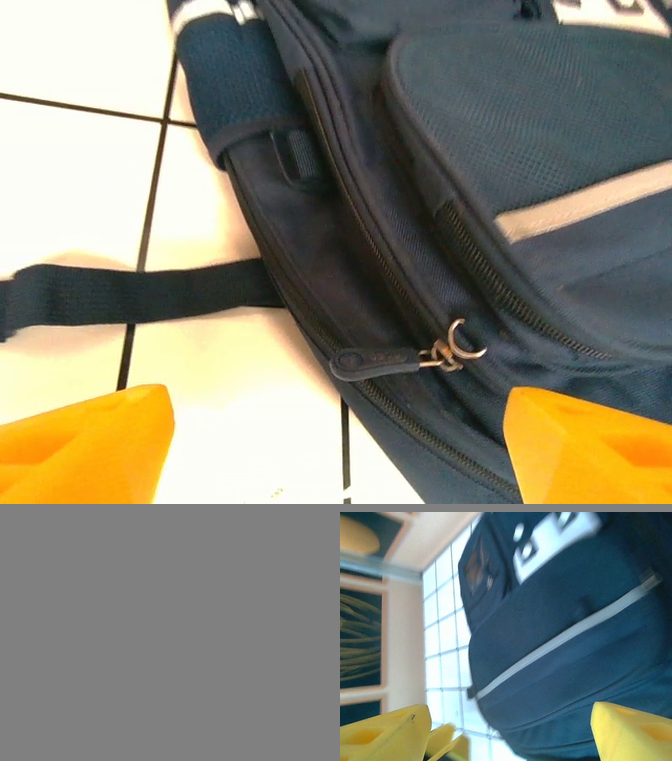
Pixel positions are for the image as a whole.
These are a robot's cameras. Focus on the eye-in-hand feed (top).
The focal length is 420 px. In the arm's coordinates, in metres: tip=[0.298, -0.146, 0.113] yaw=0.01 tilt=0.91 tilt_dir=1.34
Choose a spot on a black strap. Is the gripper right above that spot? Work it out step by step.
Black strap: pixel (137, 295)
Going straight down, the gripper lands at: (268, 420)
Error right in the picture ≈ -0.063 m
Error up in the picture ≈ 0.052 m
Picture right, in the arm's axes = (cos(yaw), sin(yaw)) = (cos(0.01), sin(0.01)) = (1.000, 0.010)
Picture up, in the arm's axes = (-sin(yaw), cos(yaw)) = (-0.010, 1.000)
Move = error right × picture right + error up × picture up = -0.063 × (1.000, 0.010) + 0.052 × (-0.010, 1.000) = (-0.064, 0.051) m
Goal = tip + move = (0.298, -0.146) + (-0.064, 0.051) = (0.234, -0.095) m
Distance to move = √((-0.064)² + 0.051²) = 0.082 m
Lined up (within 0.02 m)? 0.082 ≥ 0.02, so no
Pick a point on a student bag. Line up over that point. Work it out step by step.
Student bag: pixel (504, 158)
Going straight down, the gripper lands at: (268, 420)
Error right in the picture ≈ 0.062 m
Error up in the picture ≈ 0.084 m
Picture right, in the arm's axes = (cos(yaw), sin(yaw)) = (cos(0.01), sin(0.01)) = (1.000, 0.010)
Picture up, in the arm's axes = (-sin(yaw), cos(yaw)) = (-0.010, 1.000)
Move = error right × picture right + error up × picture up = 0.062 × (1.000, 0.010) + 0.084 × (-0.010, 1.000) = (0.061, 0.085) m
Goal = tip + move = (0.298, -0.146) + (0.061, 0.085) = (0.359, -0.061) m
Distance to move = √(0.061² + 0.085²) = 0.105 m
Lined up before moving (within 0.02 m)? 0.105 ≥ 0.02, so no
